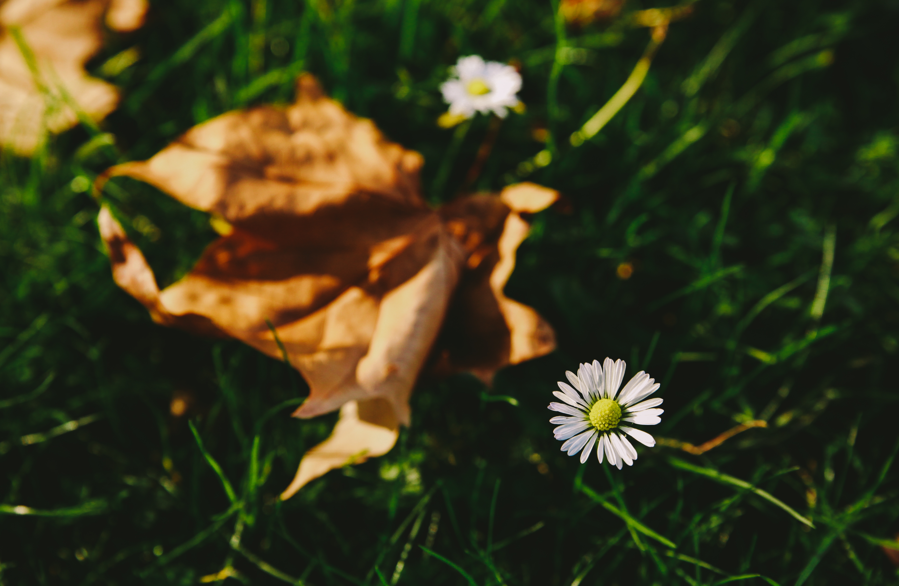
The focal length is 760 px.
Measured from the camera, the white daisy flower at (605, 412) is 130 mm away.
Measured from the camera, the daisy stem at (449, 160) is 205 mm away.
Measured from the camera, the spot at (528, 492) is 162 mm away.
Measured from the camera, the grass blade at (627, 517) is 144 mm away.
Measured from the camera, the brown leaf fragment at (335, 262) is 159 mm away.
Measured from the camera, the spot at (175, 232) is 195 mm away.
